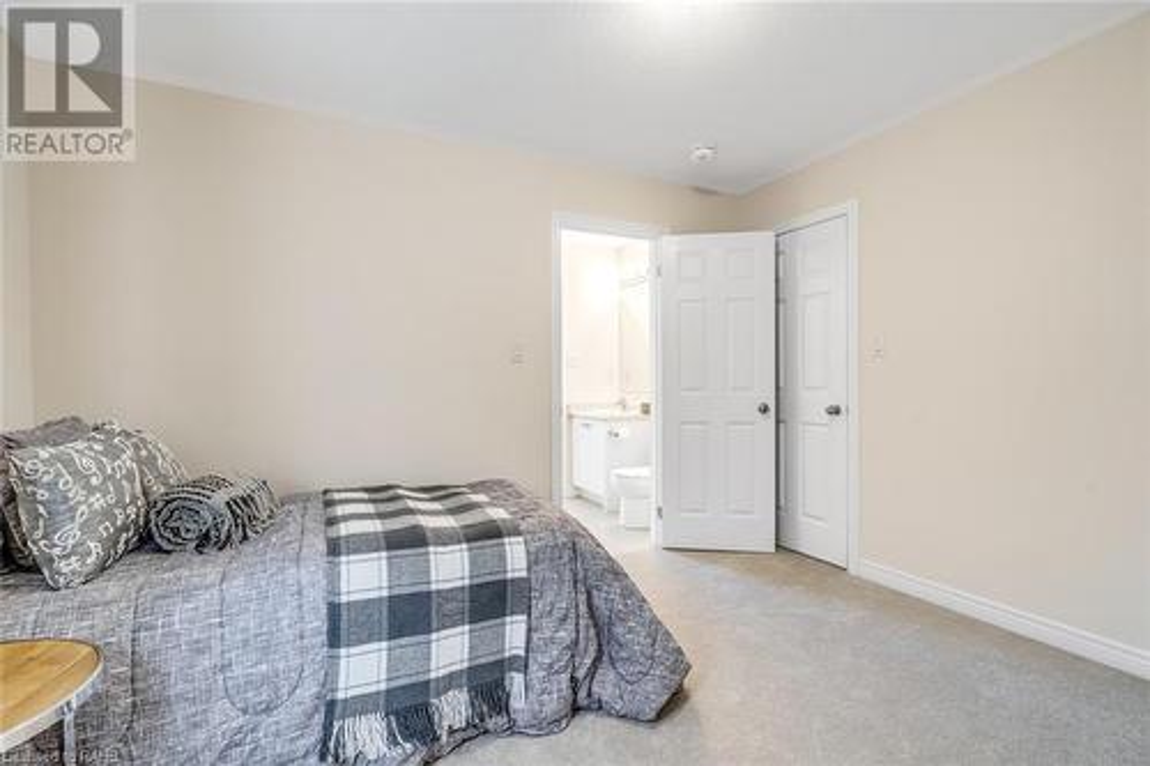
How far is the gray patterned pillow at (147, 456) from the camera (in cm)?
190.0
